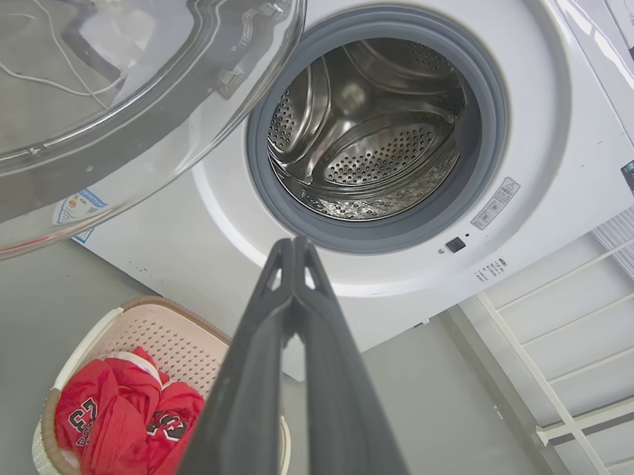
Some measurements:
In this photo, of the point at (452, 375) and the white rack at (605, 344), the one closer to the camera is the point at (452, 375).
From the viewpoint of this photo, the point at (90, 400) is 396 millimeters away.
The distance from the camera to the point at (440, 384) is 1279 millimeters.
Along the camera's viewing axis, the point at (163, 261) is 556 millimeters out.
The estimated depth of the point at (8, 340) from the camera is 424 millimeters.
From the lens, the point at (51, 453) is about 296 millimeters away.
The distance from the camera to the point at (633, 367) is 1661 millimeters.
Taking depth into account, the point at (90, 400) and the white rack at (605, 344) are 2265 millimeters apart.
